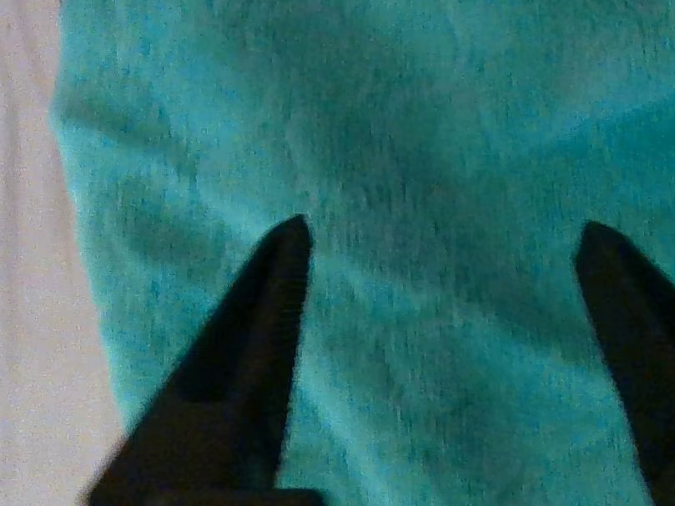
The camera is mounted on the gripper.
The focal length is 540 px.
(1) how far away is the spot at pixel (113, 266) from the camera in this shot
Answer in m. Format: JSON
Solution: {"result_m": 0.172}
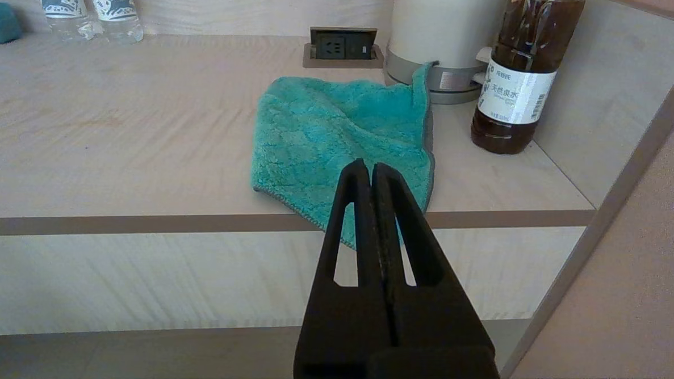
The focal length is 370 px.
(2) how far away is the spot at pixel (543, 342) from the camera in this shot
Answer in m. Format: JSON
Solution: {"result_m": 0.458}
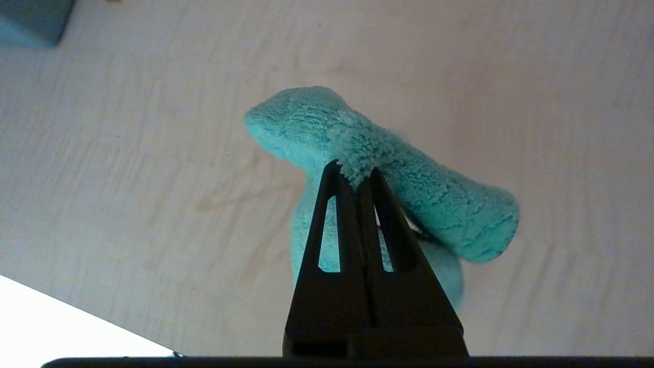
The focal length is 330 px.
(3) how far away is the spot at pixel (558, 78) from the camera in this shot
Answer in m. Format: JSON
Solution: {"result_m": 0.292}
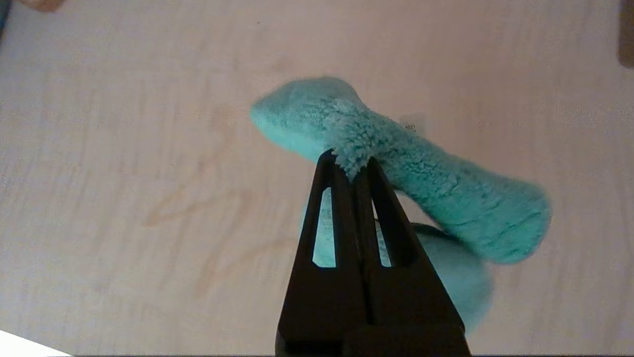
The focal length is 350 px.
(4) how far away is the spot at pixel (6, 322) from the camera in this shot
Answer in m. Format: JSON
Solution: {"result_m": 0.401}
